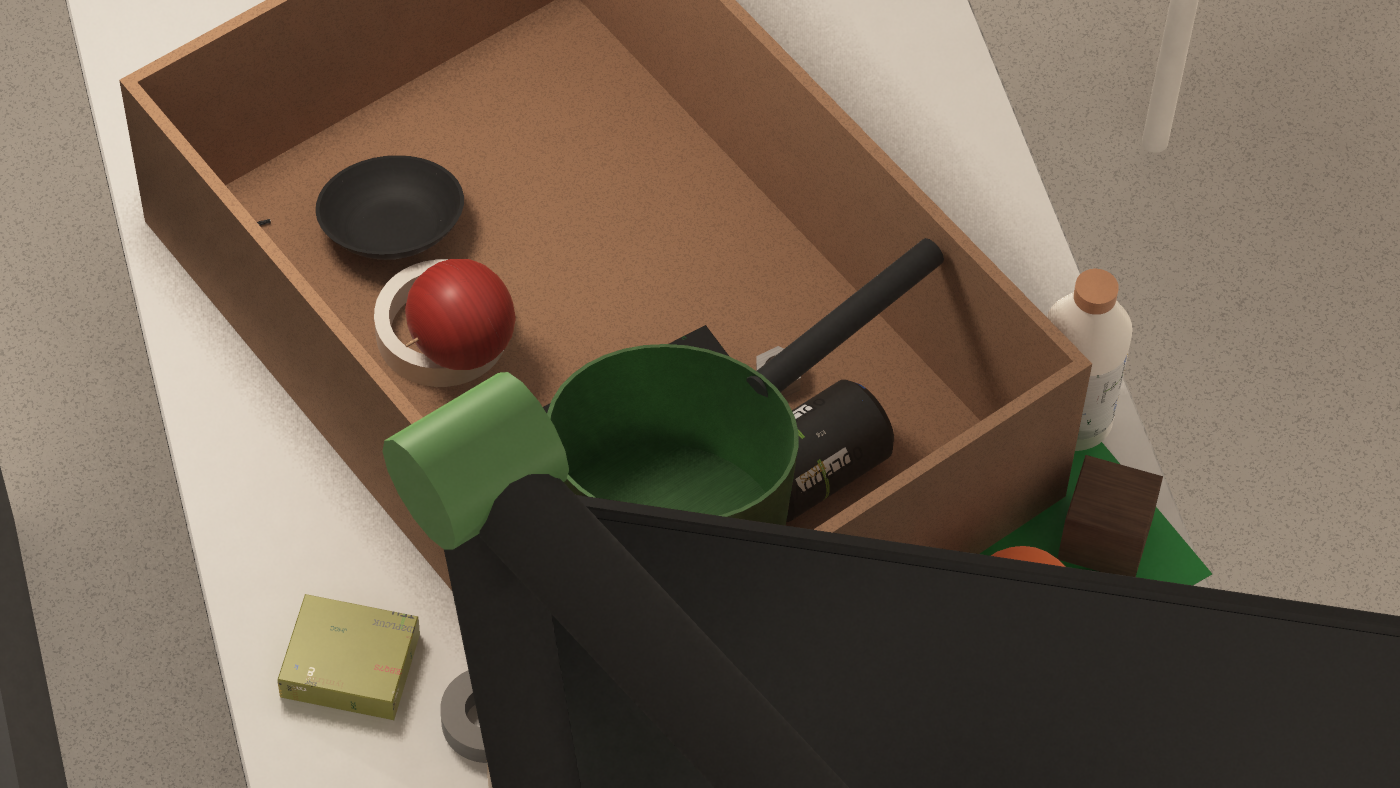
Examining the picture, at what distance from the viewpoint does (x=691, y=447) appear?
2503 mm

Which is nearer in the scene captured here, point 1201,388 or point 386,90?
point 386,90

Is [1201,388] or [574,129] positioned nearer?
[574,129]

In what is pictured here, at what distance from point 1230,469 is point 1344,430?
12.9cm

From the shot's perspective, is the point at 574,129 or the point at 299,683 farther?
the point at 574,129

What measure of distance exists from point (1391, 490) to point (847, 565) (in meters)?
1.71

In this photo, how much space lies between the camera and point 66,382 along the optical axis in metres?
3.61

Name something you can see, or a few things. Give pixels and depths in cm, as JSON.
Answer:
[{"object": "cube", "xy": [1109, 517], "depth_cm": 249.1}, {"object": "bowl", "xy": [390, 206], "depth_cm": 268.9}]

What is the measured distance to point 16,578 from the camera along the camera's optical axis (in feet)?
10.44

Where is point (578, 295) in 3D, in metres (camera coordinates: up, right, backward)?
(0.073, -0.090, -2.653)

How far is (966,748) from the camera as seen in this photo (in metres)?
2.12

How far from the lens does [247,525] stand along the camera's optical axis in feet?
8.33

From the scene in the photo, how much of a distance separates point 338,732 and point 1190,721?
2.176 ft

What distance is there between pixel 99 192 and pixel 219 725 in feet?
2.15

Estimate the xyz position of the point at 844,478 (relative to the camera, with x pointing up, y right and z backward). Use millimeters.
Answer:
(-60, 102, -2525)

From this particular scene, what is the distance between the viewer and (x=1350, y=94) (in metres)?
3.85

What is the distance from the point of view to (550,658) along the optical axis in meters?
1.97

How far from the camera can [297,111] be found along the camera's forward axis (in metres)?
2.69
